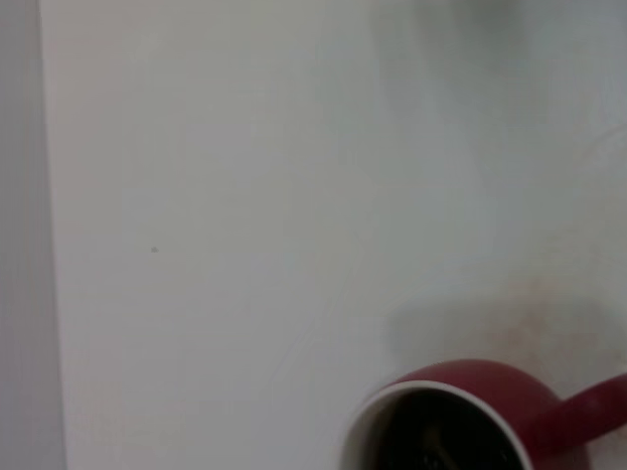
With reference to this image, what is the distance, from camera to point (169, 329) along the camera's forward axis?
43.2 centimetres

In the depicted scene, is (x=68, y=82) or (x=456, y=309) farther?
(x=68, y=82)

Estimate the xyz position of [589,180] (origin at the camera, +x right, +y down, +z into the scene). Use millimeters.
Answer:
(133, -26, 301)

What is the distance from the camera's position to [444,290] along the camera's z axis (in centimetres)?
33.0

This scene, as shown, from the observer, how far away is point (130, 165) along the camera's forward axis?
1.575 ft

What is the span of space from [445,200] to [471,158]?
0.026 metres

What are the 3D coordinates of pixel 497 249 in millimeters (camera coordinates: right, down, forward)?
(95, 7, 319)

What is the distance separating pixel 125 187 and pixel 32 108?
138mm

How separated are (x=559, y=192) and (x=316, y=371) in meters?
0.167

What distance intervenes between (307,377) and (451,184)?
14.1 centimetres

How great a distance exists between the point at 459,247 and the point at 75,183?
1.097ft

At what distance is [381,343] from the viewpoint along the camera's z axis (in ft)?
1.130

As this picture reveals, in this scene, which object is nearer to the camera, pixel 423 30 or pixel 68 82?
pixel 423 30

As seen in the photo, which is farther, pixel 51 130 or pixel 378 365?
pixel 51 130

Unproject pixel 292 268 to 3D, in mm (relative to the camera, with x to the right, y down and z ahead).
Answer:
(-13, 21, 384)

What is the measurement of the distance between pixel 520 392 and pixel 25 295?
375 mm

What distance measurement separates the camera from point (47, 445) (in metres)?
0.448

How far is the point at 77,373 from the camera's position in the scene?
47.3 centimetres

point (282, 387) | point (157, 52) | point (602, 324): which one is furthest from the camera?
point (157, 52)

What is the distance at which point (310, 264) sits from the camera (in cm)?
37.8

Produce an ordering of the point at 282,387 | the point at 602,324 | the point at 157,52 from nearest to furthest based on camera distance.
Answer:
the point at 602,324
the point at 282,387
the point at 157,52

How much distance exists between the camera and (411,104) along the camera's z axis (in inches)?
14.12

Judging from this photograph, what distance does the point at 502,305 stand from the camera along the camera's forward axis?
313 mm
